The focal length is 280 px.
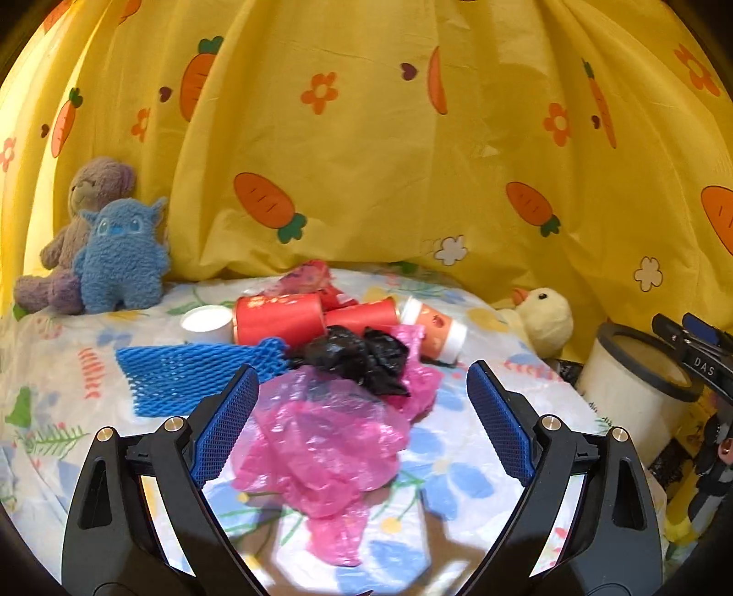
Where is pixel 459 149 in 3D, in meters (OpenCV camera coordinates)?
(0.177, -0.259, 0.439)

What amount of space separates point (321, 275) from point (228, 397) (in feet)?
0.90

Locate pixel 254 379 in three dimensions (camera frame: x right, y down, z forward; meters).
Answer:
(-0.045, 0.036, 0.105)

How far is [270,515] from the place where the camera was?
13.6 centimetres

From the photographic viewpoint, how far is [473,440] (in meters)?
0.21

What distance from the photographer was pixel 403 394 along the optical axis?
0.20 metres

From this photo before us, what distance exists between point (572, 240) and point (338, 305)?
0.52m

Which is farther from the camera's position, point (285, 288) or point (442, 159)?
point (442, 159)

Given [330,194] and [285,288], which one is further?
[330,194]

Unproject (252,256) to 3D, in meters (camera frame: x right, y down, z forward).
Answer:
(-0.196, -0.064, 0.467)

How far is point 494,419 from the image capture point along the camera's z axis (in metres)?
0.08

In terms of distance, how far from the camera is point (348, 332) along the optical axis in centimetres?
23.5

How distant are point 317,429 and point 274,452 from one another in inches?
1.19

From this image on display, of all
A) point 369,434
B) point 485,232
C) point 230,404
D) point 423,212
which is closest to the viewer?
point 230,404

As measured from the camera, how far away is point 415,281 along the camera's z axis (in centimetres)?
52.4

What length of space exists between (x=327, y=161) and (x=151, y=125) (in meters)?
0.35

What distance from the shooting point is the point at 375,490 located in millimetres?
168

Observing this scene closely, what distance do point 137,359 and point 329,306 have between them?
221mm

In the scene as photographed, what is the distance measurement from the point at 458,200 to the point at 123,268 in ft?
1.90

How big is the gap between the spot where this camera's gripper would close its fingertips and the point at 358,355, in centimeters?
7.1

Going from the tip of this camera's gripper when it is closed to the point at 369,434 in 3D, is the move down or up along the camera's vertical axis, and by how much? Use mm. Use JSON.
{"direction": "down", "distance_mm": 47}

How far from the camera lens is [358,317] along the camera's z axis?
0.31 meters

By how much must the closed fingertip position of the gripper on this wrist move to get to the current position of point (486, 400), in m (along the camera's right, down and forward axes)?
(0.045, 0.004, -0.043)

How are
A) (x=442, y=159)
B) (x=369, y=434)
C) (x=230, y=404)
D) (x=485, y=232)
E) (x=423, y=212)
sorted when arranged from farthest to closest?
(x=485, y=232)
(x=423, y=212)
(x=442, y=159)
(x=369, y=434)
(x=230, y=404)

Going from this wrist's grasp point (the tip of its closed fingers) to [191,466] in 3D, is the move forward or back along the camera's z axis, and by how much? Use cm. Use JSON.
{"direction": "back", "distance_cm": 7.6}

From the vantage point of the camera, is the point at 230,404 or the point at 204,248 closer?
the point at 230,404

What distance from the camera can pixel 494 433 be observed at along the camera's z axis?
0.08 m
